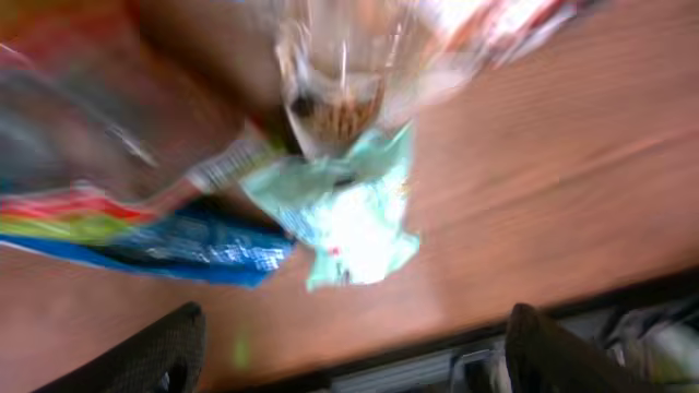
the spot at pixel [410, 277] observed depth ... 29.4 centimetres
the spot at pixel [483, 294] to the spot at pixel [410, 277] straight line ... 8.3 centimetres
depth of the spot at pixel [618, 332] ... 37.6 centimetres
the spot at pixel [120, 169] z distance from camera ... 14.6 centimetres
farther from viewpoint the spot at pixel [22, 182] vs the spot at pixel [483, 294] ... The spot at pixel [483, 294]
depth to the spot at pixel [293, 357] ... 36.4 centimetres
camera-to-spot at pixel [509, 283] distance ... 31.9 centimetres
